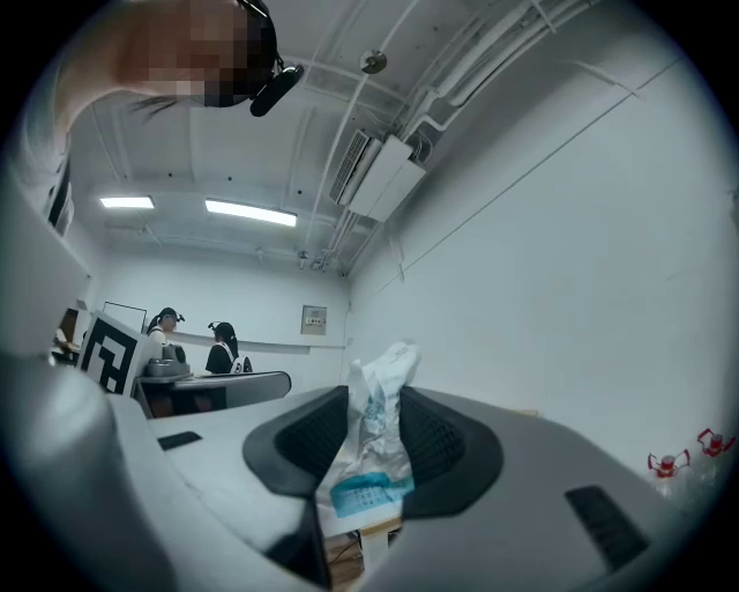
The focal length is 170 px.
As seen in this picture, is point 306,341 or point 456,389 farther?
point 306,341

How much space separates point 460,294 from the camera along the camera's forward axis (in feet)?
4.28

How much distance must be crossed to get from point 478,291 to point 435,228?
85.2 cm

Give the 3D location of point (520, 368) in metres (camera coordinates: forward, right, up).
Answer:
(0.811, 0.871, -0.411)

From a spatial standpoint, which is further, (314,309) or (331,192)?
(314,309)

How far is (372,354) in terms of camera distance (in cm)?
248.1

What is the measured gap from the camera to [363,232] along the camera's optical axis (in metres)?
2.83

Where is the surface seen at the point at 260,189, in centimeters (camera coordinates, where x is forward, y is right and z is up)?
(205.1, -165.4, 161.4)

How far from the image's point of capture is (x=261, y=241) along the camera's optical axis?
2775 millimetres

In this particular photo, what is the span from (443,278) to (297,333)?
104.59 inches

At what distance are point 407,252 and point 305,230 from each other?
1.87m

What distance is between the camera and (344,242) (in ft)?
9.61

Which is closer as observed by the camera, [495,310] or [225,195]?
[495,310]

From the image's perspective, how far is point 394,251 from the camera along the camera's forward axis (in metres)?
2.18

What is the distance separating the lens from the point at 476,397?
1.02 m

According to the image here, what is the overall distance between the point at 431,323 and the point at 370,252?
1879 mm

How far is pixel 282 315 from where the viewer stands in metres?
2.97

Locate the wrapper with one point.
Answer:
[373, 430]
